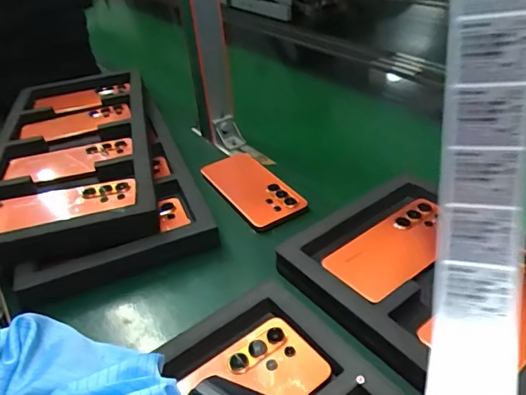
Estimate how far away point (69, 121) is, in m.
0.71
